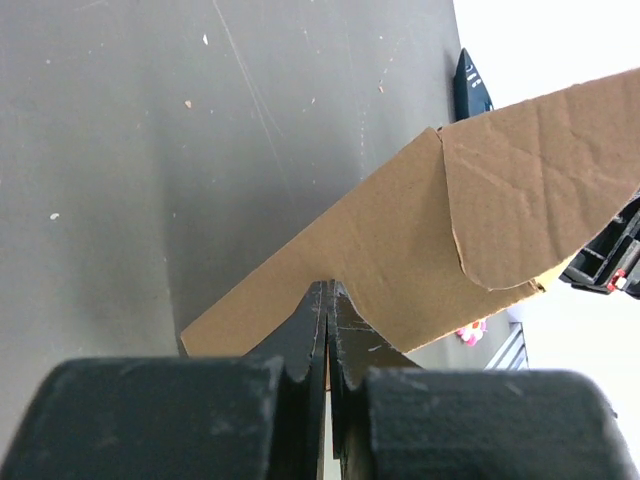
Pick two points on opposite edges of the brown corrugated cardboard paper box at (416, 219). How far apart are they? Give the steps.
Physical size ≈ 6.3 cm
Endpoints: (390, 160), (464, 324)
Size in the image = sqrt((464 - 390)^2 + (324 - 160)^2) = 180 px
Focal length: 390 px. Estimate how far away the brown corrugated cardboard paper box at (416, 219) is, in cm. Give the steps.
Distance from the camera = focal length * physical size / size in the image = 390 * 6.3 / 180 = 13.7 cm
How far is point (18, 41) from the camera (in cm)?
18.5
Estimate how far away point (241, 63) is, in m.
0.293
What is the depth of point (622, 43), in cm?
62.2
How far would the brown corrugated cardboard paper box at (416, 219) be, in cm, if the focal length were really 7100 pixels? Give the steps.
Distance from the camera = focal length * physical size / size in the image = 7100 * 6.3 / 180 = 248.5 cm
